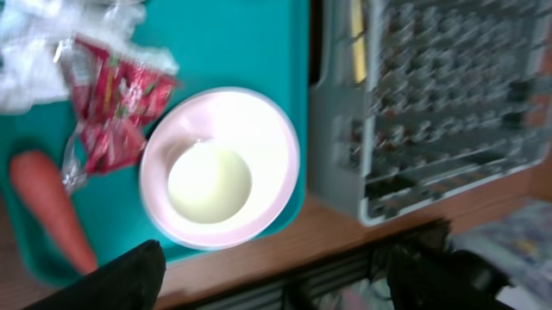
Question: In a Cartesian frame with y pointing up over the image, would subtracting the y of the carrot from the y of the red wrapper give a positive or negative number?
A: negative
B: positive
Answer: B

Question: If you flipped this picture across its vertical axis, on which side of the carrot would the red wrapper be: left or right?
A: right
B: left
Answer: B

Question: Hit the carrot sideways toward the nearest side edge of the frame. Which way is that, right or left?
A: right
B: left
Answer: B

